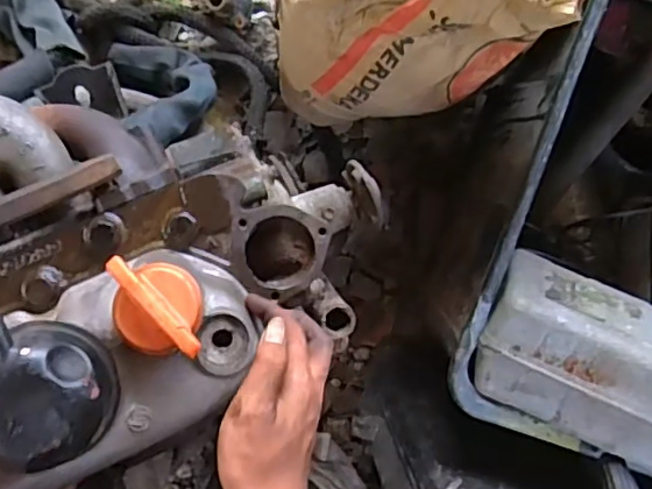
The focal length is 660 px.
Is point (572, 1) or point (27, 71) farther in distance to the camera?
point (27, 71)

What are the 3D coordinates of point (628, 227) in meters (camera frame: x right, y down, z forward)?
(0.411, -0.024, 0.915)

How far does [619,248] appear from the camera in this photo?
0.917m

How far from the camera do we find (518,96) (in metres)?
0.800

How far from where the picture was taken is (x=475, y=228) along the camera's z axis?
0.821m

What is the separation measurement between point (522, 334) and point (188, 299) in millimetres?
395

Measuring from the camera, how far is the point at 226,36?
0.909 m

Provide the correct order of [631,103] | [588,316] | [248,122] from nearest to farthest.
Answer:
[588,316]
[631,103]
[248,122]

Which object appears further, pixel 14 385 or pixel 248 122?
pixel 248 122

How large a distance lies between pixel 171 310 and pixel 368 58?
474mm

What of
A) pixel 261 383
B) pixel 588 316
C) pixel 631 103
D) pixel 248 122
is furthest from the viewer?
pixel 248 122

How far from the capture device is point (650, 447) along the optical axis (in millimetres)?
666

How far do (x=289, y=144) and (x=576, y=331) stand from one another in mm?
487

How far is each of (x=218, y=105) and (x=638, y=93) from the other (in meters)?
0.547

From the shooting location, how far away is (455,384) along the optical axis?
705mm

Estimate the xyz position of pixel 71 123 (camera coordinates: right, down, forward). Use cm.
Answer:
(-20.7, -9.8, 52.5)

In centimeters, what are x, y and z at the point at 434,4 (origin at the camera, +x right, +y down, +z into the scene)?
(10.2, -22.6, 61.3)

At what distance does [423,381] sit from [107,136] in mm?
559

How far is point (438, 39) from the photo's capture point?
2.346 ft

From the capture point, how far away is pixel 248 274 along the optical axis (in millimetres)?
497

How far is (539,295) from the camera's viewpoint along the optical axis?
69.0cm

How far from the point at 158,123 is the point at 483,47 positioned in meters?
0.371

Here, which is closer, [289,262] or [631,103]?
[289,262]
